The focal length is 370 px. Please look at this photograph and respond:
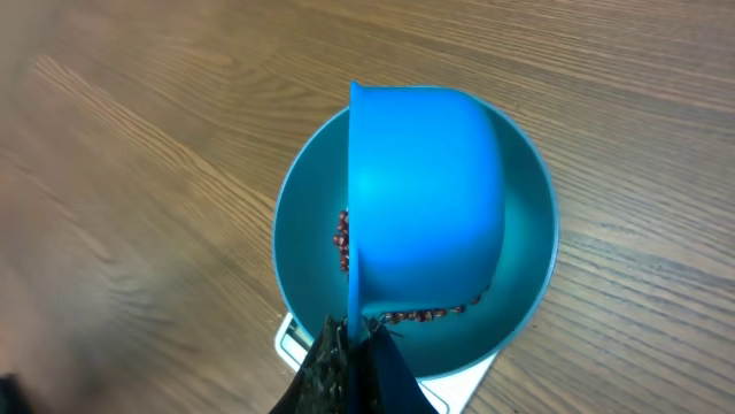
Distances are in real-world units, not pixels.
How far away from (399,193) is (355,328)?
0.124 feet

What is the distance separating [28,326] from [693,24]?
0.771 meters

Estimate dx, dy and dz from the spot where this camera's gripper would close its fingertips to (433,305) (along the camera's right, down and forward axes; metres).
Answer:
(0.022, -0.003, 0.023)

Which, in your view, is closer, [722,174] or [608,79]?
[722,174]

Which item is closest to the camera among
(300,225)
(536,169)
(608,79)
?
(536,169)

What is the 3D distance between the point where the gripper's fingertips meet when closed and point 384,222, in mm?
32

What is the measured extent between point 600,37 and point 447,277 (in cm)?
28.7

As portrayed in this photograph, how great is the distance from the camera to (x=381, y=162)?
10.4cm

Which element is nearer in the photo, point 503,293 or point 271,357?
point 503,293

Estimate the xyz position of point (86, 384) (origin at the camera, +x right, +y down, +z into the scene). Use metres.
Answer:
(-0.316, 0.204, 0.420)

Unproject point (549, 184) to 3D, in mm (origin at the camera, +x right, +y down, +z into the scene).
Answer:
(90, -10, 181)

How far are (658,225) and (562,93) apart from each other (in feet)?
0.389

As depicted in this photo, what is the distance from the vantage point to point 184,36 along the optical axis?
1.650ft

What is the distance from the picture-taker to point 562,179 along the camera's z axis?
10.89 inches

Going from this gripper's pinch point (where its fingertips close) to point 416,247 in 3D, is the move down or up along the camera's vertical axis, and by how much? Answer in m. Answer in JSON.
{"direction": "up", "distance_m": 0.023}

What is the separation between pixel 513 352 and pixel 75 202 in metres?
0.572

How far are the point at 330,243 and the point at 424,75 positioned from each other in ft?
0.594

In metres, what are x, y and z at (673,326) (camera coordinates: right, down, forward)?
(0.194, 0.076, 0.232)

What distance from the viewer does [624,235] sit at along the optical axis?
253 millimetres

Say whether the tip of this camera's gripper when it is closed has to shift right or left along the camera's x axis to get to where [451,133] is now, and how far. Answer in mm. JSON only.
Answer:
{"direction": "right", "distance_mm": 26}

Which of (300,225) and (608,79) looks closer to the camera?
(300,225)

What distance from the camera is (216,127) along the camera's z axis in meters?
0.435

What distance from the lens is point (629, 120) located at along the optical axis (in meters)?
0.269

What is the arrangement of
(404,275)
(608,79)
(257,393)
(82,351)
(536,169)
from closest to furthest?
(404,275) < (536,169) < (608,79) < (257,393) < (82,351)

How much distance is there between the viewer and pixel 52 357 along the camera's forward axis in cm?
45.3

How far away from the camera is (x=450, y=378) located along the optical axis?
0.834 ft

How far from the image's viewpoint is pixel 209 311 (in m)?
0.375
